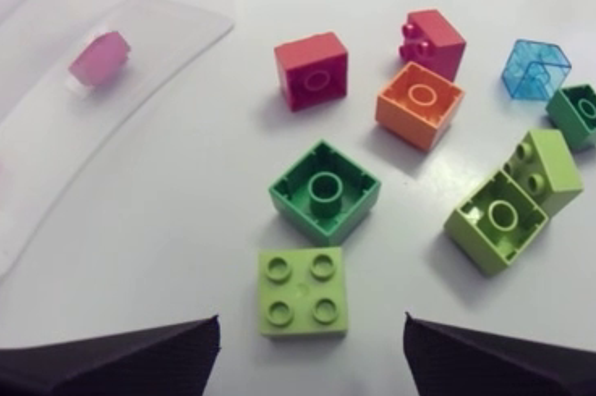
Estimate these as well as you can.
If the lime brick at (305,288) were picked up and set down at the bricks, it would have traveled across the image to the left.
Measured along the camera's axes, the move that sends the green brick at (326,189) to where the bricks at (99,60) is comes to 14.6 centimeters to the left, 9.6 centimeters up and 4.2 centimeters forward.
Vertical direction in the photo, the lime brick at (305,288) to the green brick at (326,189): up.
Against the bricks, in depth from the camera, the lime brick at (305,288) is closer.
